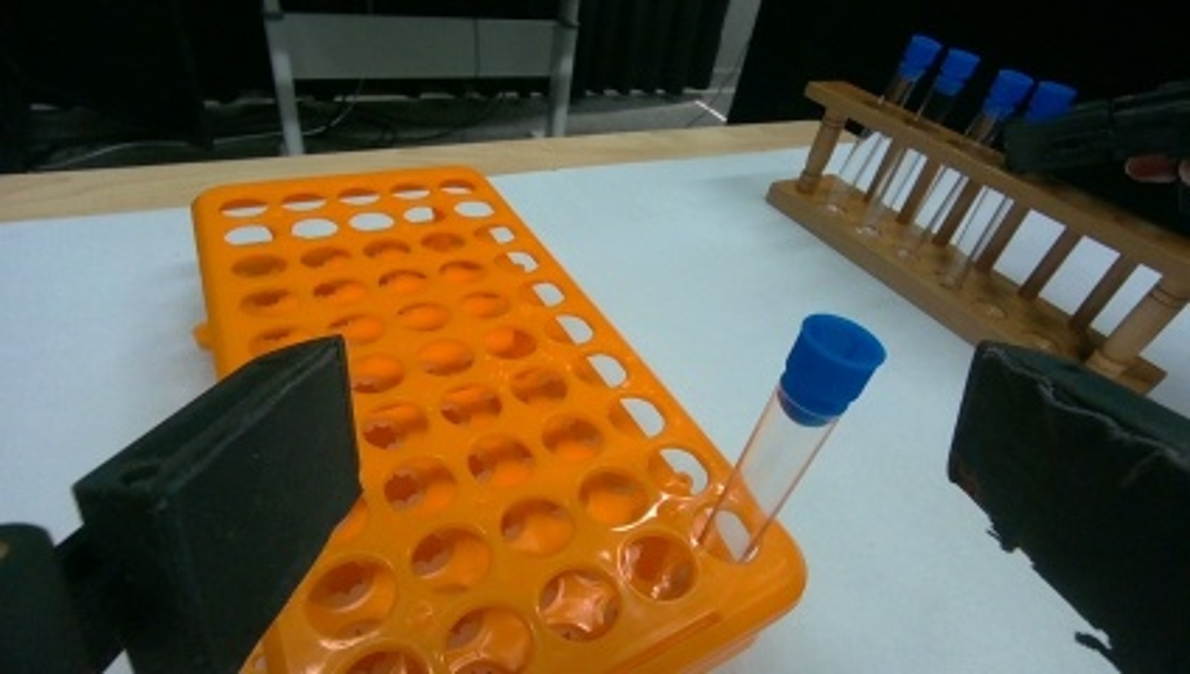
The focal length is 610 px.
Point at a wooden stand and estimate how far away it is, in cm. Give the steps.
Pixel: (989, 307)
Endpoints: (944, 323), (1011, 175)
Span in the image = sqrt((1011 - 944)**2 + (323 - 175)**2) = 162 px
Actual span ~ 8.5 cm
Depth = focal length * actual span / span in the image = 610 * 8.5 / 162 = 32.0 cm
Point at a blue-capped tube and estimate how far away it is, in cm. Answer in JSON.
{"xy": [837, 355], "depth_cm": 11.6}
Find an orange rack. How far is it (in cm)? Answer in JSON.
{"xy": [515, 560], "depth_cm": 14.5}
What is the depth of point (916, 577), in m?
0.217
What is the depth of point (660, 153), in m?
0.535
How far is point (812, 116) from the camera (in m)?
1.363
